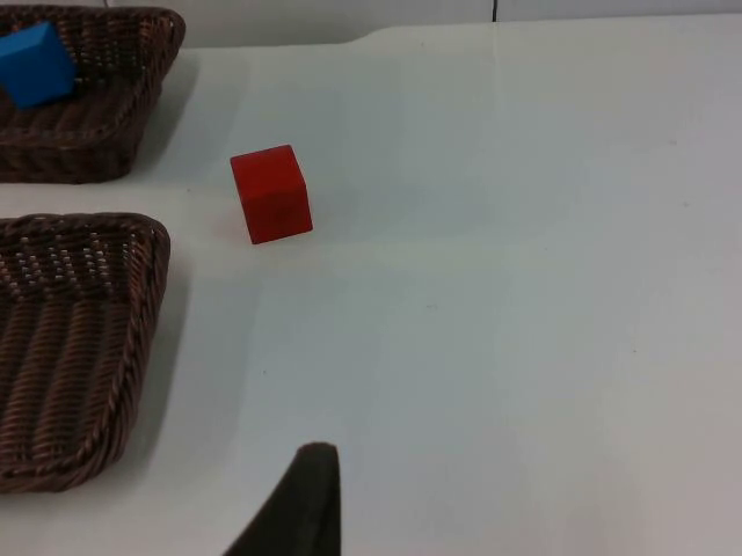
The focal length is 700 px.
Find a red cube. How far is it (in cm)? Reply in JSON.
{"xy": [271, 194], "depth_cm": 51.4}
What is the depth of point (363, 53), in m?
0.710
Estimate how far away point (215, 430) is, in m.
0.444
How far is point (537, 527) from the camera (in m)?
0.392
